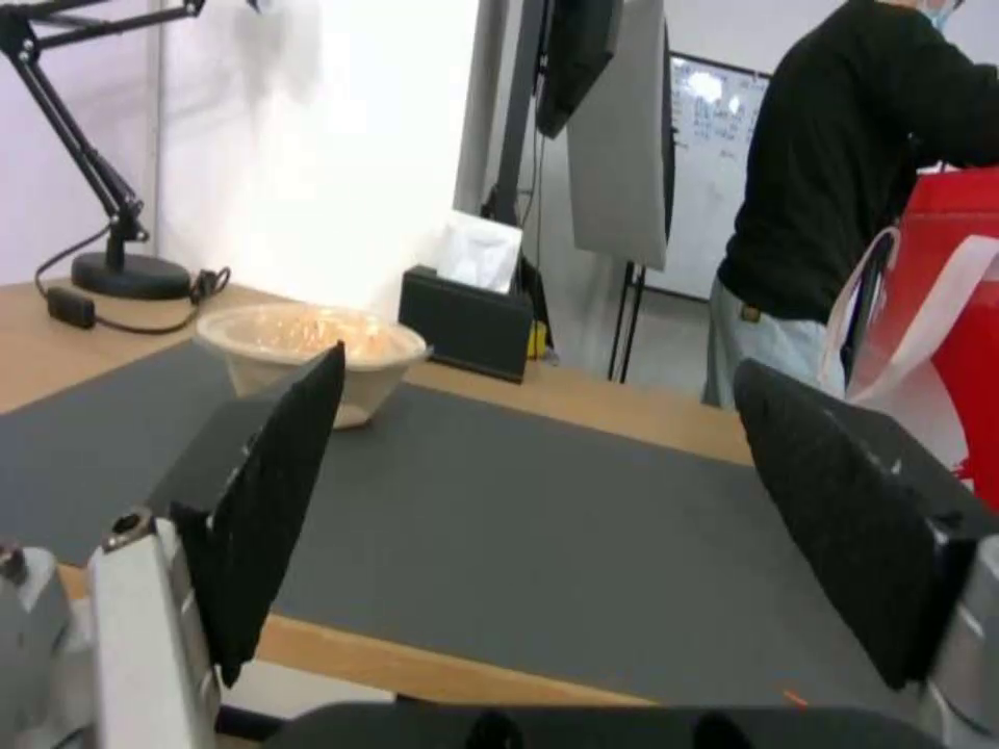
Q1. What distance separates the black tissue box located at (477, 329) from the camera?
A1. 29.5 inches.

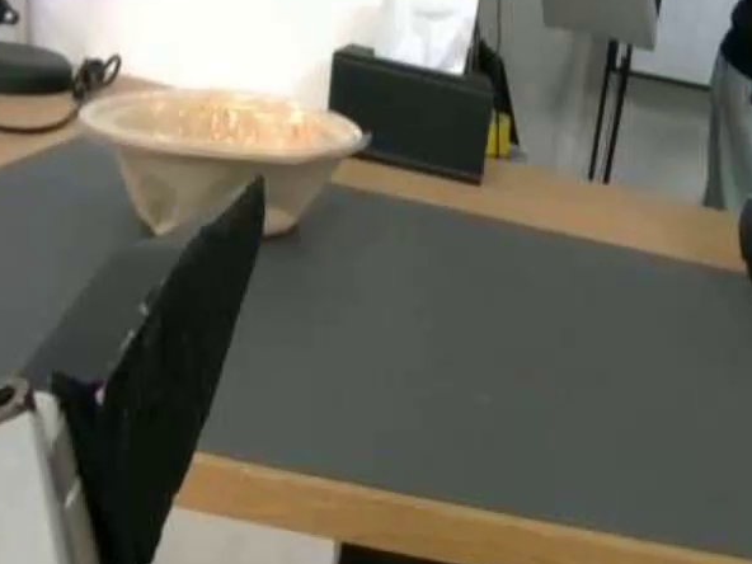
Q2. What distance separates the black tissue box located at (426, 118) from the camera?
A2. 29.3 inches.

